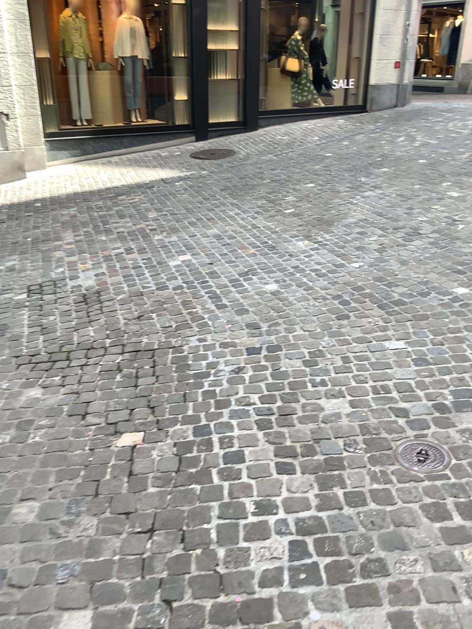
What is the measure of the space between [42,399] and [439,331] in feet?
7.10

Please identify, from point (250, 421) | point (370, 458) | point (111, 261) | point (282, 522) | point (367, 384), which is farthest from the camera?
point (111, 261)

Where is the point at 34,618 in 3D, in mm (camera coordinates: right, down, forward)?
(-595, 897, 1671)

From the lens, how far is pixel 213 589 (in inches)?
68.0

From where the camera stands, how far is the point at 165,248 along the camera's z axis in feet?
16.3

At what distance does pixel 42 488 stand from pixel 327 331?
1.79 metres

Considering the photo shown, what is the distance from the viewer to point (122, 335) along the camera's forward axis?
3503 millimetres

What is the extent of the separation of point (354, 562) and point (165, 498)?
72cm

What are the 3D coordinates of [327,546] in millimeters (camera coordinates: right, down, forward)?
(297, 753, 1849)

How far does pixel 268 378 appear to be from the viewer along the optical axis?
113 inches

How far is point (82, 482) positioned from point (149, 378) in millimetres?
835

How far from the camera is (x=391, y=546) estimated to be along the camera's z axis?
71.9 inches

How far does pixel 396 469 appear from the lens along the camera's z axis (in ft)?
7.09

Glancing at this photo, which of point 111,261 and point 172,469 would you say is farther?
point 111,261

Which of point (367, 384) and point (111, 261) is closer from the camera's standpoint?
point (367, 384)

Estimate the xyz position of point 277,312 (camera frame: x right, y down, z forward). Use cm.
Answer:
(26, -1, 361)

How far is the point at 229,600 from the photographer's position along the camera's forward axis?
1689 mm

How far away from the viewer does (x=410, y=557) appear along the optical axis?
5.84 ft

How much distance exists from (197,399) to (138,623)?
123cm

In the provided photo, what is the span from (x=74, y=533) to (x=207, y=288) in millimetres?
2332

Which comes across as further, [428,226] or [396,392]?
[428,226]

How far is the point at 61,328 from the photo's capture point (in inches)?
145

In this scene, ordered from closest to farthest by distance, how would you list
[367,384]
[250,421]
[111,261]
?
[250,421] → [367,384] → [111,261]
